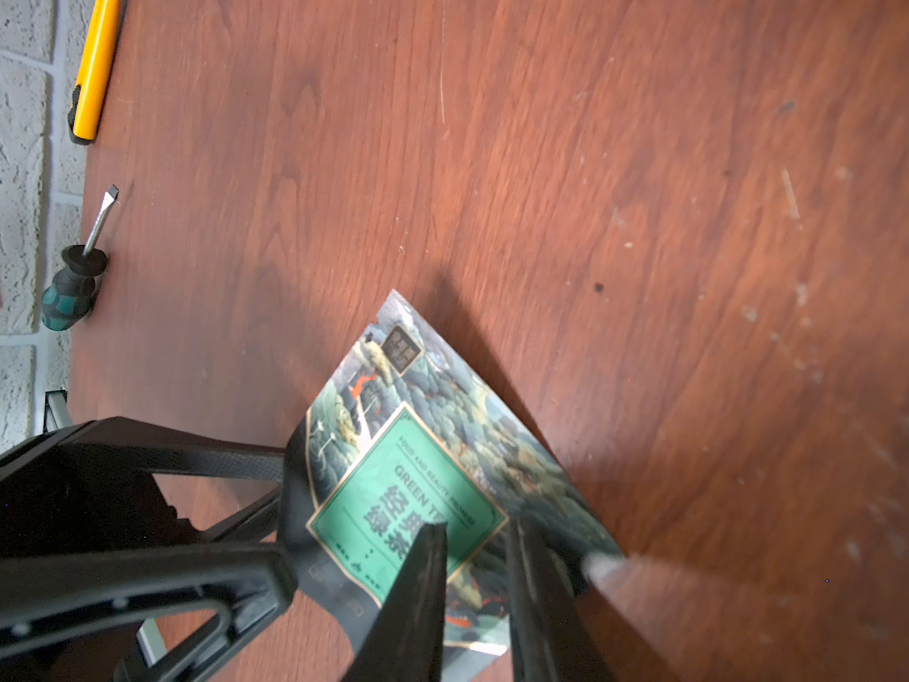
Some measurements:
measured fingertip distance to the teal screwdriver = 417 mm
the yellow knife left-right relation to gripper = Left
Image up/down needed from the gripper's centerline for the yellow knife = Up
